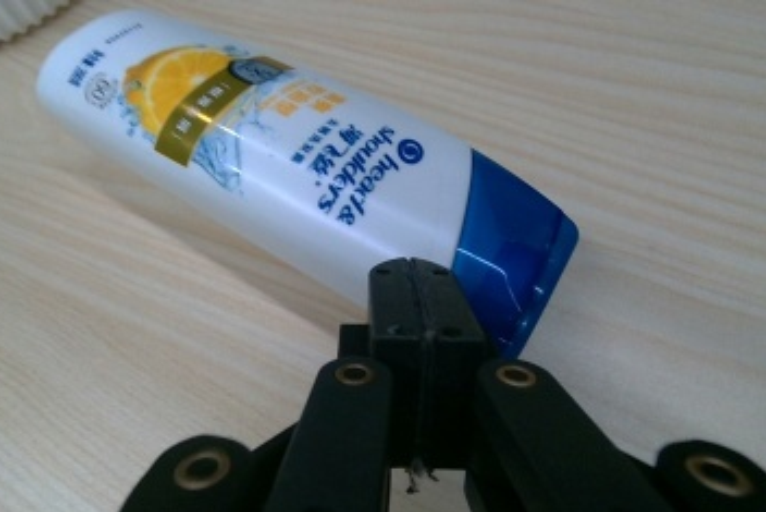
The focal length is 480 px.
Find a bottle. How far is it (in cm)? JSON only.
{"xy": [347, 186], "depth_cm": 11.9}
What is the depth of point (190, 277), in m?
0.150
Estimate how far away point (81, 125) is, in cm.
14.7
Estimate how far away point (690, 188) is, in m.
0.149
